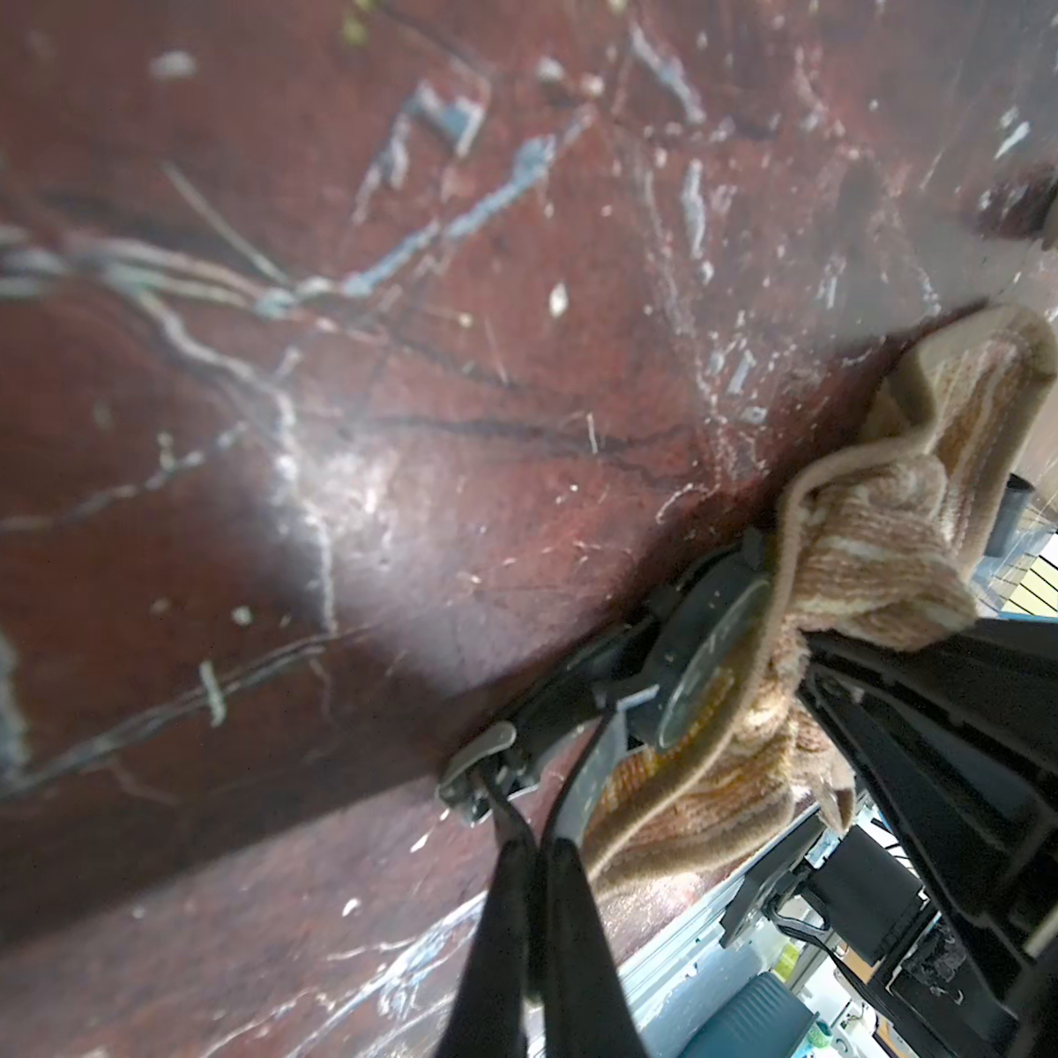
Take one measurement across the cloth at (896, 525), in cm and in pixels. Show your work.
True size ≈ 16.0 cm
Opposite edges: (689, 870), (1026, 311)
Apparent size = √((1026 − 689)² + (870 − 311)²) = 653 px
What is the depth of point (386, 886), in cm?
11.1
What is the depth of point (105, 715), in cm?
6.1
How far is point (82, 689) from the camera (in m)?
0.058
